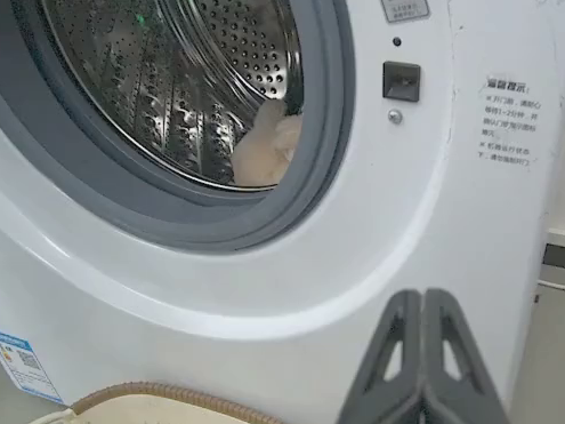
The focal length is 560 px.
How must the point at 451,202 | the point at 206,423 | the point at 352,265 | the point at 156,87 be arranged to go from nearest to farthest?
the point at 451,202 < the point at 352,265 < the point at 206,423 < the point at 156,87

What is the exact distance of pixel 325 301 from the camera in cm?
44.9

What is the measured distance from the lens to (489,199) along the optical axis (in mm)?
318

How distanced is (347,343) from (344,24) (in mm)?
235

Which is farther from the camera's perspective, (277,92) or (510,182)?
(277,92)

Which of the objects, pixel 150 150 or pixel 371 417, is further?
pixel 150 150

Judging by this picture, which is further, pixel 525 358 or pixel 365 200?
pixel 525 358

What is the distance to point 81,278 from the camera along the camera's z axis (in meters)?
0.58

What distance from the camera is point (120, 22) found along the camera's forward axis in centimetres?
60.9

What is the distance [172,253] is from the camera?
20.36 inches

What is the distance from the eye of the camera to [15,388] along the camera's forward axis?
2.702 ft

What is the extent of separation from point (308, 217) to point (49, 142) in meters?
0.25

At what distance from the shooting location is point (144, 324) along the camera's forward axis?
0.56 metres

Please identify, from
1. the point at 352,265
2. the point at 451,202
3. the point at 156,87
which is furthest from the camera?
the point at 156,87

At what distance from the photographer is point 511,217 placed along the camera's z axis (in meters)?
0.32

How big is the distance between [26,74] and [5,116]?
0.132 ft

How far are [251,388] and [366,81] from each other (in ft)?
1.05

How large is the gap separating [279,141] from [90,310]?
0.25 meters

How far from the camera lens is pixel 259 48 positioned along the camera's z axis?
2.303 ft

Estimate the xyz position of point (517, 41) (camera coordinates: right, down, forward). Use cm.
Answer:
(11.6, -8.6, 27.0)

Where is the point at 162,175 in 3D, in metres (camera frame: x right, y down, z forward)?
(-0.111, -0.034, 0.582)

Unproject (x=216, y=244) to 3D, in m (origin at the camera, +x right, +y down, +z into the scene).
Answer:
(-0.052, 0.027, 0.482)

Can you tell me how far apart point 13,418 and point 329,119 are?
645 mm
